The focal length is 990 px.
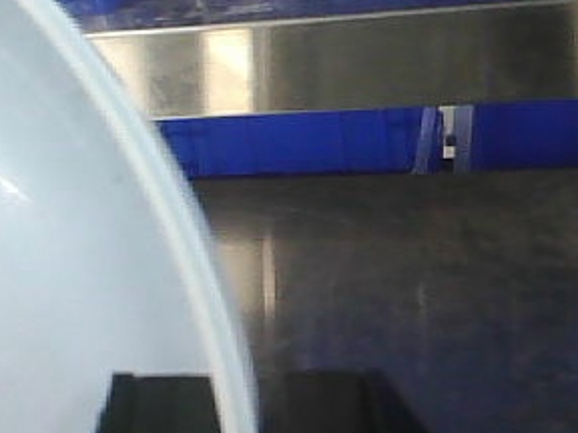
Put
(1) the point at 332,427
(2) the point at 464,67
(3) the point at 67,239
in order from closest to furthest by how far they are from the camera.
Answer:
(1) the point at 332,427 → (3) the point at 67,239 → (2) the point at 464,67

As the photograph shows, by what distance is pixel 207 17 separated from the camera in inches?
24.01

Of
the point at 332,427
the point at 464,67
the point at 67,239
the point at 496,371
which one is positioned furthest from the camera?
the point at 464,67

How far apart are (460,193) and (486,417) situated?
197 mm

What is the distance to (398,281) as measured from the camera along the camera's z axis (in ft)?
1.72

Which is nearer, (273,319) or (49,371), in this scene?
(49,371)

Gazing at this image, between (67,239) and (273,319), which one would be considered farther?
(273,319)

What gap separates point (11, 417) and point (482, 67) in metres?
0.45

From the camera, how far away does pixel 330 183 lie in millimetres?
635

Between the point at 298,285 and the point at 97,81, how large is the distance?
0.42 metres

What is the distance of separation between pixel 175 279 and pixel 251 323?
392 millimetres

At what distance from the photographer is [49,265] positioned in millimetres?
142

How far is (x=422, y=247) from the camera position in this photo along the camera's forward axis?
0.55 meters

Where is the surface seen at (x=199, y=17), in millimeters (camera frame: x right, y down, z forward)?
(-56, -125, 613)

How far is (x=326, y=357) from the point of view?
1.571 feet

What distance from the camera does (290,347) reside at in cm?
49.0

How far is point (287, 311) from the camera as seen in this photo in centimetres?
51.4

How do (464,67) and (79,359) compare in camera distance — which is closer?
(79,359)

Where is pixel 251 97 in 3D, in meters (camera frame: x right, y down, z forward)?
(-0.023, -0.073, 0.600)

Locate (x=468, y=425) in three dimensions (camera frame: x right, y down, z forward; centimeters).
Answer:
(7.5, 8.7, 42.4)

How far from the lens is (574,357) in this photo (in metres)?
0.45

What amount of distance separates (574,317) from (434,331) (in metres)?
0.07
